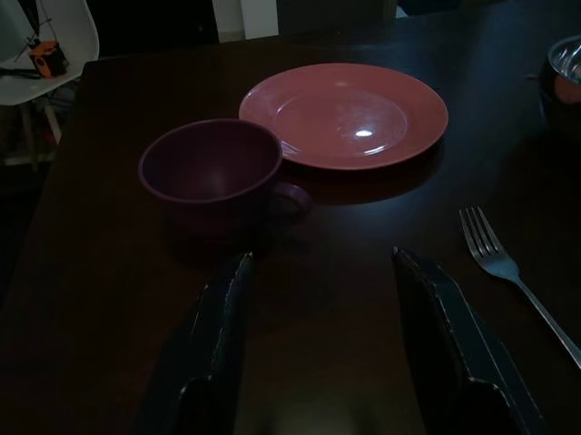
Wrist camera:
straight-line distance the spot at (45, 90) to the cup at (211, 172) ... 46.1 inches
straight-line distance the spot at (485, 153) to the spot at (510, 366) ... 13.3 inches
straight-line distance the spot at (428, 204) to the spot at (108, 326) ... 10.1 inches
